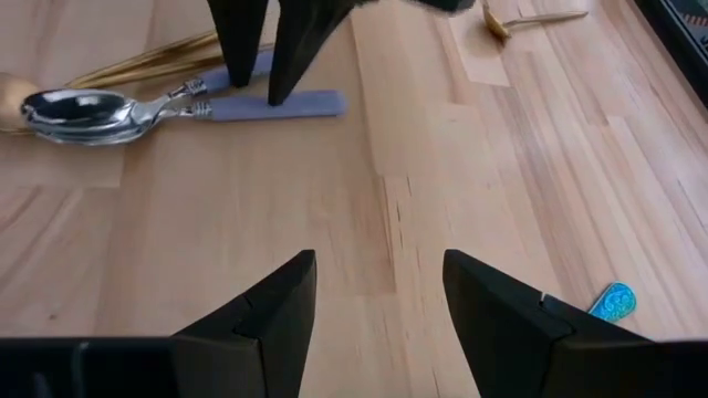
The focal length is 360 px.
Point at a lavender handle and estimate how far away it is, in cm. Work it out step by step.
Location: (308, 104)
Edge pixels: (212, 109), (345, 102)
Apparent size = √((345 − 212)² + (109 − 102)²) = 133 px
Physical size ≈ 8.4 cm
Depth = focal length × physical size ÷ apparent size = 360 × 8.4 ÷ 133 = 22.7 cm
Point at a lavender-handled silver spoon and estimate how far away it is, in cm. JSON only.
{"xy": [72, 116], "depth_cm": 16.9}
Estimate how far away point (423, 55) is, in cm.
28.4
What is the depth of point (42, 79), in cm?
19.1
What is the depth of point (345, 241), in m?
0.197
